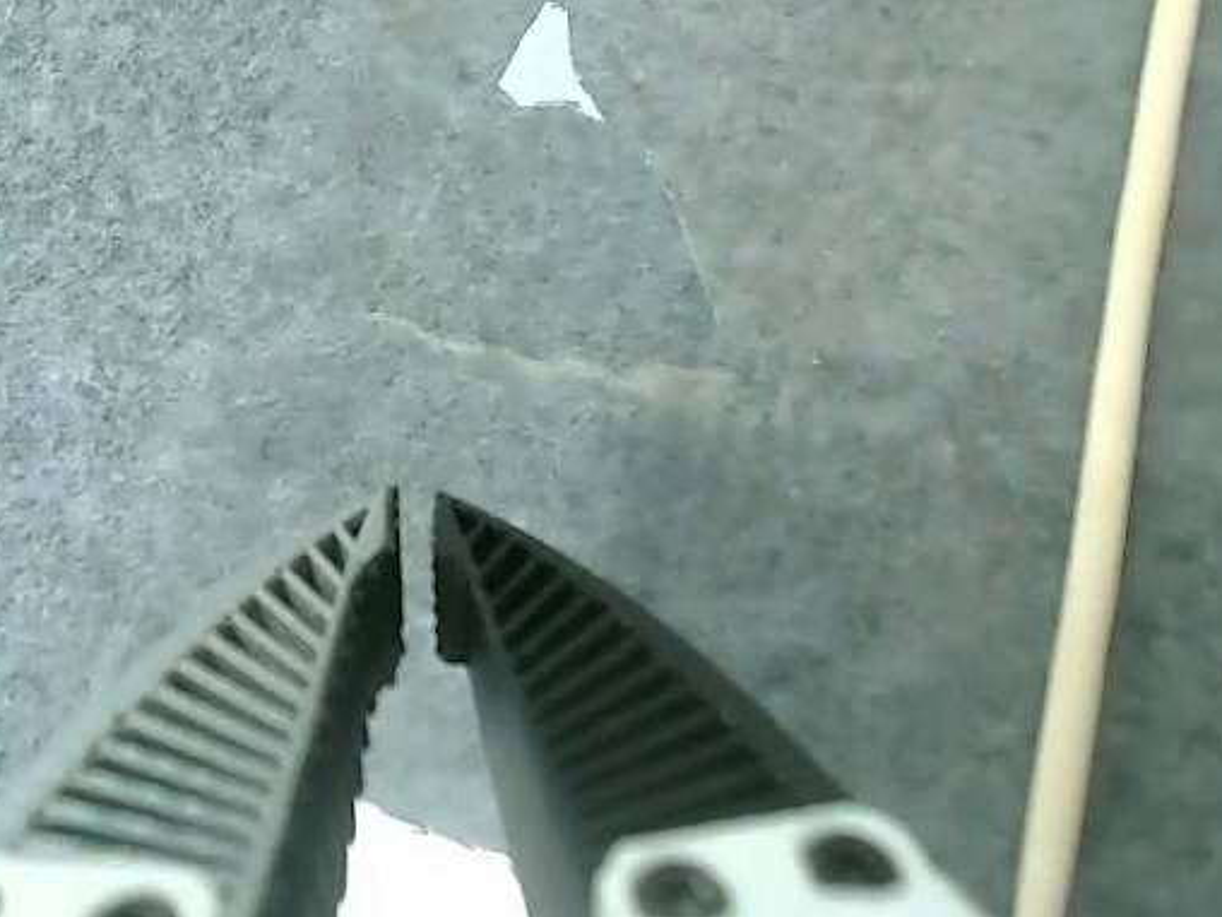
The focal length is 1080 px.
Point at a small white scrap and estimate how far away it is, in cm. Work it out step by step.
Pixel: (544, 63)
Edges: (499, 86), (572, 62)
Span in the image = √((572 − 499)² + (86 − 62)²) = 77 px
True span ≈ 1.3 cm
Distance = focal length × true span / span in the image = 1080 × 1.3 / 77 = 18.2 cm
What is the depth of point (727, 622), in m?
0.159
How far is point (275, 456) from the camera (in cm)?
18.4
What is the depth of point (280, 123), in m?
0.202
